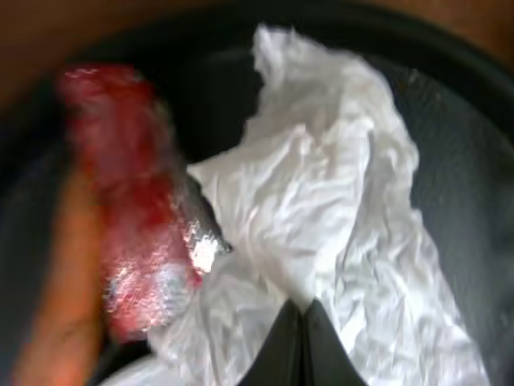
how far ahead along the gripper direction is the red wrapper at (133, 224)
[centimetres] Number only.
5.8
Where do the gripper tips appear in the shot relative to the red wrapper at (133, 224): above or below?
below
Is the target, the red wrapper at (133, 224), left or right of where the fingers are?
left
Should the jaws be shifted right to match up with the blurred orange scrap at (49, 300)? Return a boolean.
false
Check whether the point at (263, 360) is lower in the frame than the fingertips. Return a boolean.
true
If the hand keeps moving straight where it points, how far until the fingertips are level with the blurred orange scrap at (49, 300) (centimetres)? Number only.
4.6
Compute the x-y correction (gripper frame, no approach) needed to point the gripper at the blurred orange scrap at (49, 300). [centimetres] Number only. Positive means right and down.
(-11.4, 3.9)
